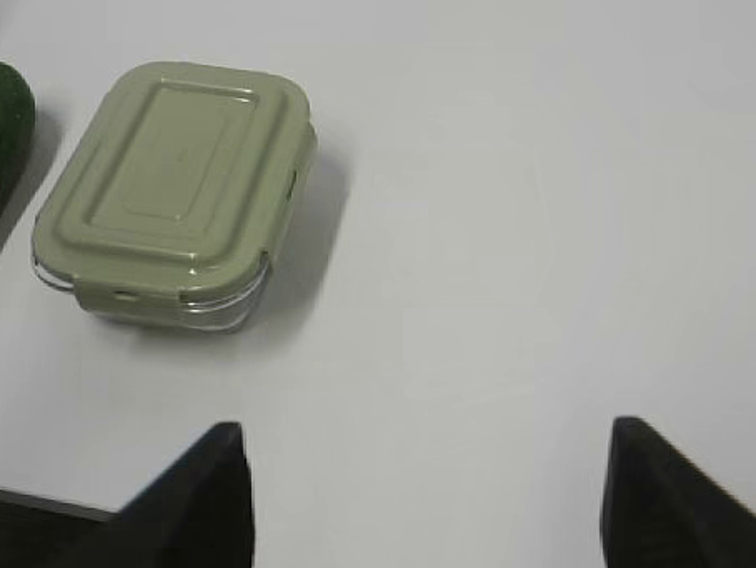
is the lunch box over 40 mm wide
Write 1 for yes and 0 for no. 1
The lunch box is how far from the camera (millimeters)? around 371 mm
